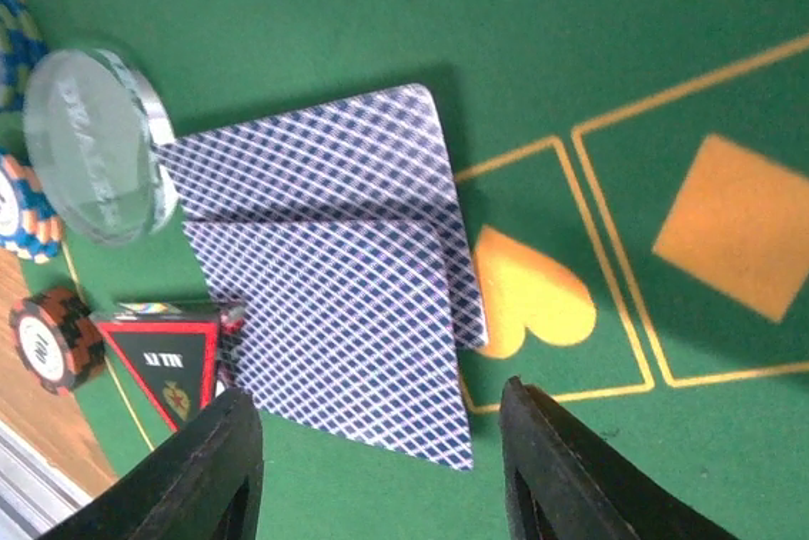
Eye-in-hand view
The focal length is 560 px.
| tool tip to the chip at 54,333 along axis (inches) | 4 |
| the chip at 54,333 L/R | left |
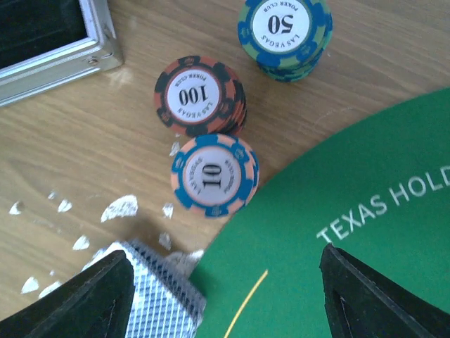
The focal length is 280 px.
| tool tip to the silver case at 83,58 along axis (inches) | 4 |
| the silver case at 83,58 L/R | left |
